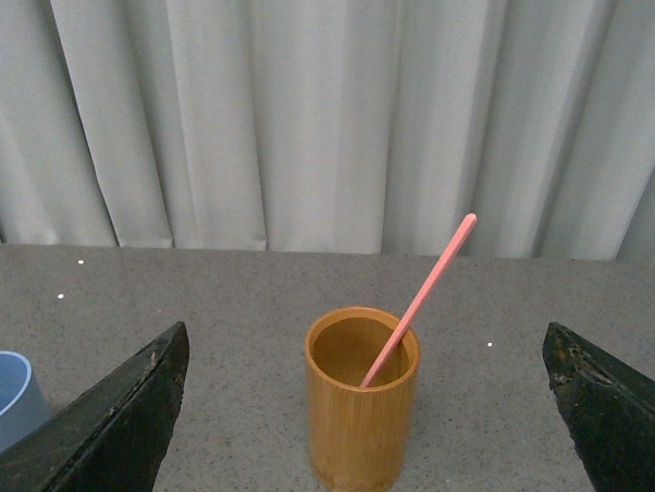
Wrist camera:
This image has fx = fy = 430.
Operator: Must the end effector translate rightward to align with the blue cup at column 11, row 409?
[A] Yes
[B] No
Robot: B
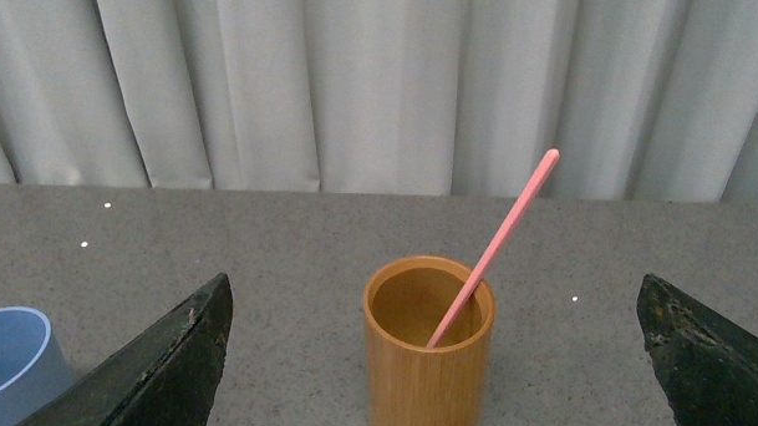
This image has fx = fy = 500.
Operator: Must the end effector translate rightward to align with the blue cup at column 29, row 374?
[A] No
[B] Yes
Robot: A
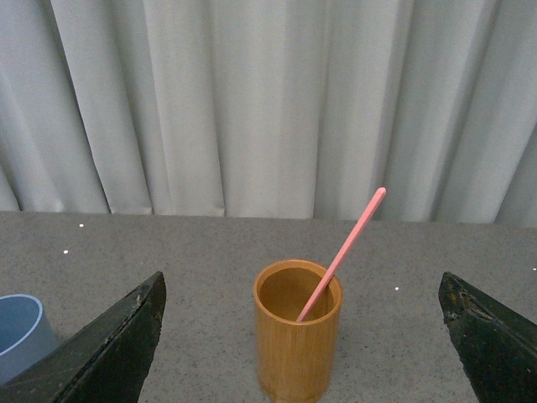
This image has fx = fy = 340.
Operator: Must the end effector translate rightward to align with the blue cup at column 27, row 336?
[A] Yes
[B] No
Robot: B
